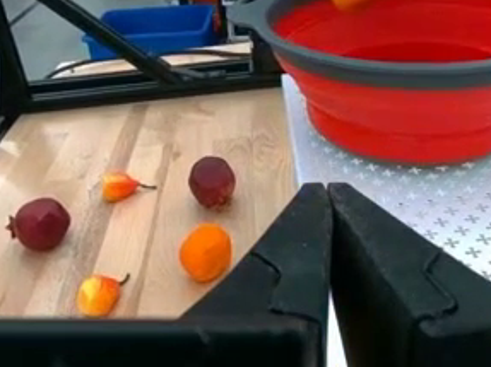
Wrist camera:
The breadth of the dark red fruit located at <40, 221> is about 47 millimeters.
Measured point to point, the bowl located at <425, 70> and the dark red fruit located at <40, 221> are 383 millimeters apart.
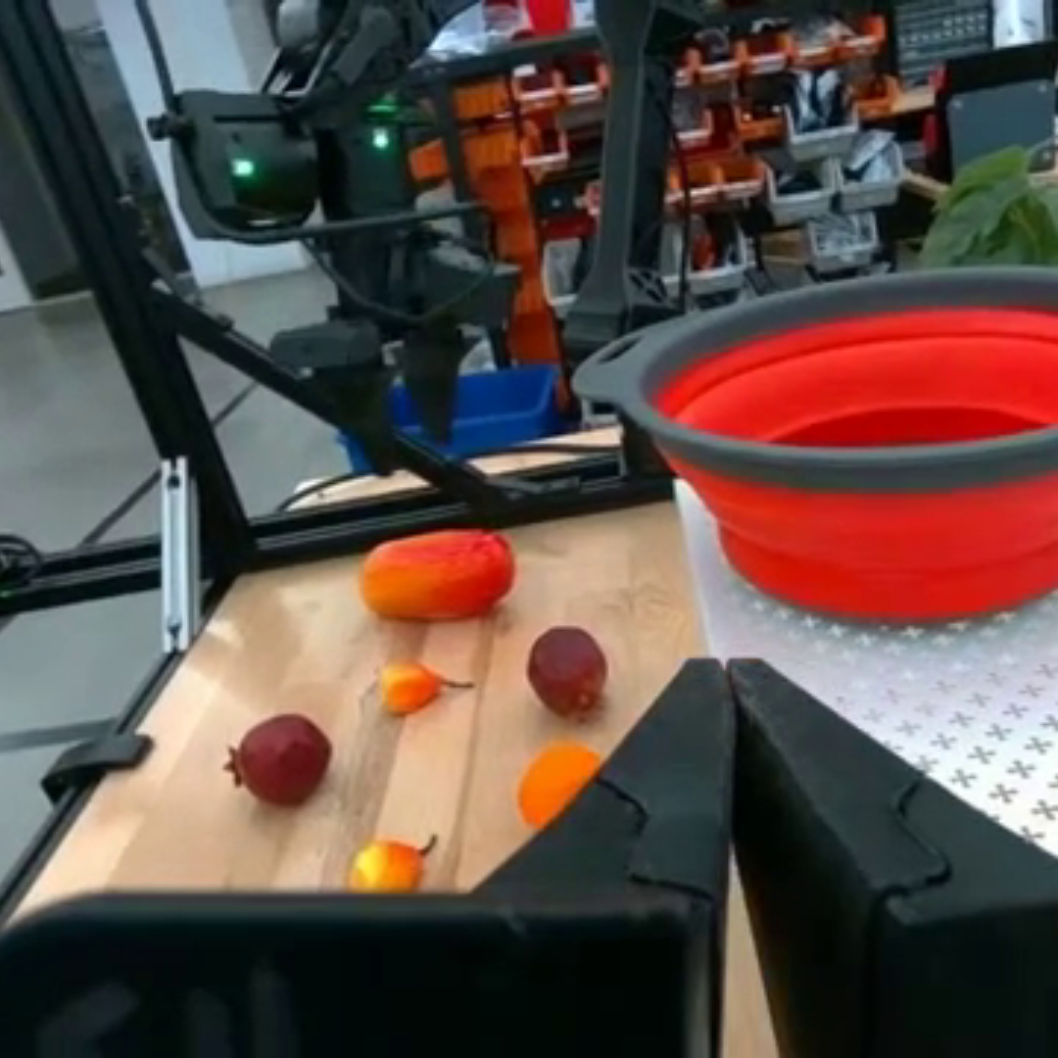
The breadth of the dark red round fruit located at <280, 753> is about 48 millimeters.
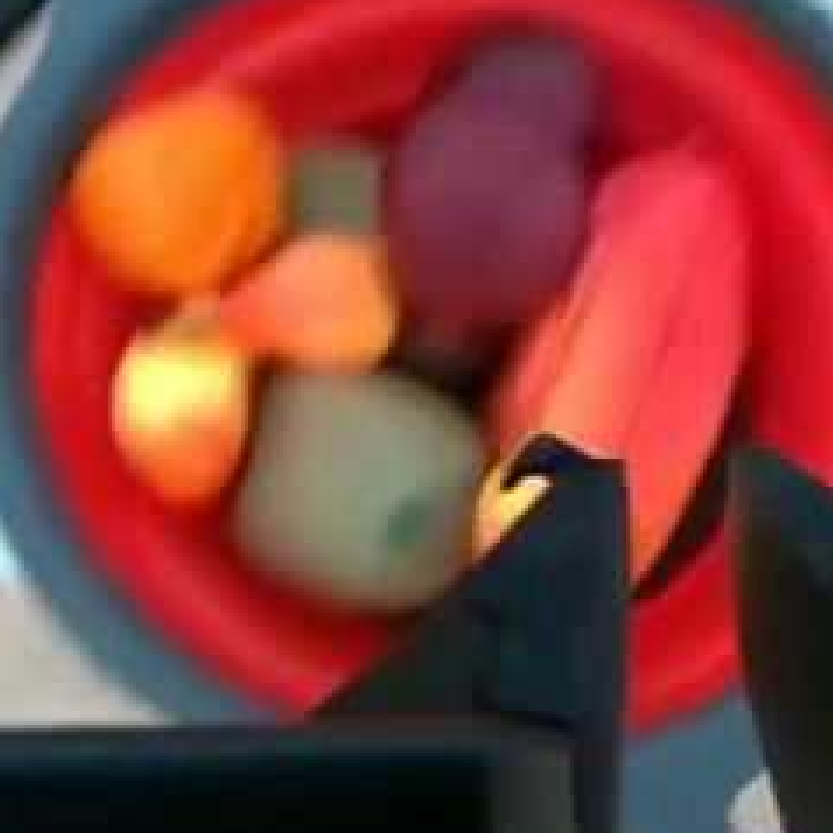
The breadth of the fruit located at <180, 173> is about 44 millimeters.
